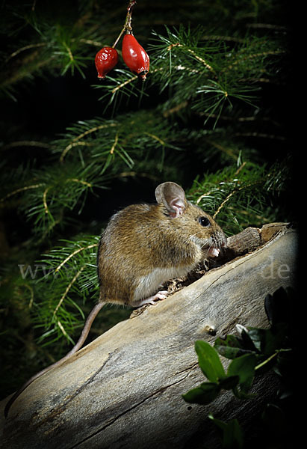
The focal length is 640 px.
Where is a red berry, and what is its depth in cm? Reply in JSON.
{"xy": [135, 56], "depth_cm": 31.1}
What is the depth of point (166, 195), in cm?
37.7
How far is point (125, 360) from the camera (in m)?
0.331
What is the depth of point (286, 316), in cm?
27.5
